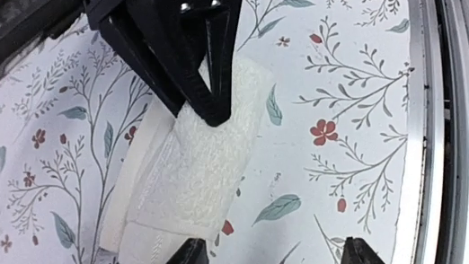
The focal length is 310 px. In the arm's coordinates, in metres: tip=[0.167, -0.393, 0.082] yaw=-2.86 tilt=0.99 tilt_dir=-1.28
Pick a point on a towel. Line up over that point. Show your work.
Towel: at (196, 174)
Going straight down, the gripper lands at: (277, 257)
Gap right in the picture ~ -0.038 m
Gap up in the picture ~ 0.037 m
Picture right, in the arm's axes = (cos(yaw), sin(yaw)) = (cos(-2.86), sin(-2.86)) = (-0.961, -0.278)
Picture up, in the arm's axes = (-sin(yaw), cos(yaw)) = (0.278, -0.961)
Move = gap right * picture right + gap up * picture up = -0.038 * (-0.961, -0.278) + 0.037 * (0.278, -0.961) = (0.047, -0.025) m
New position = tip + move = (0.167, -0.393) + (0.047, -0.025) = (0.214, -0.418) m
Length of the move = sqrt(0.047**2 + (-0.025)**2) = 0.053 m
Lined up already (within 0.02 m)? 0.053 >= 0.02, so no
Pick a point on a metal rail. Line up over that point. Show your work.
Metal rail: at (465, 111)
Going straight down, the gripper lands at: (277, 257)
Gap right in the picture ~ 0.144 m
Gap up in the picture ~ 0.091 m
Picture right, in the arm's axes = (cos(yaw), sin(yaw)) = (cos(-2.86), sin(-2.86)) = (-0.961, -0.278)
Picture up, in the arm's axes = (-sin(yaw), cos(yaw)) = (0.278, -0.961)
Move = gap right * picture right + gap up * picture up = 0.144 * (-0.961, -0.278) + 0.091 * (0.278, -0.961) = (-0.113, -0.127) m
New position = tip + move = (0.167, -0.393) + (-0.113, -0.127) = (0.054, -0.520) m
Length of the move = sqrt((-0.113)**2 + (-0.127)**2) = 0.170 m
Lined up already (within 0.02 m)? 0.170 >= 0.02, so no
